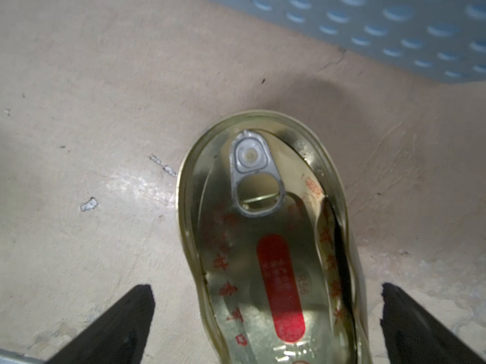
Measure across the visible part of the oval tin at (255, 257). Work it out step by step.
Physical size ~ 6.8 cm
Opposite edges: (191, 271), (349, 237)
Size in the image = sqrt((349 - 191)**2 + (271 - 237)**2) = 162 px
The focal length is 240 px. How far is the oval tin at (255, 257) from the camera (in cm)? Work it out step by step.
Distance from the camera = focal length * physical size / size in the image = 240 * 6.8 / 162 = 10.1 cm
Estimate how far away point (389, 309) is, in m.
0.093
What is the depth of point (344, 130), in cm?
13.6
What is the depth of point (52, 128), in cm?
13.6
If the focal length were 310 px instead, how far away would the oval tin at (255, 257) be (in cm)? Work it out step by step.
Distance from the camera = focal length * physical size / size in the image = 310 * 6.8 / 162 = 13.0 cm
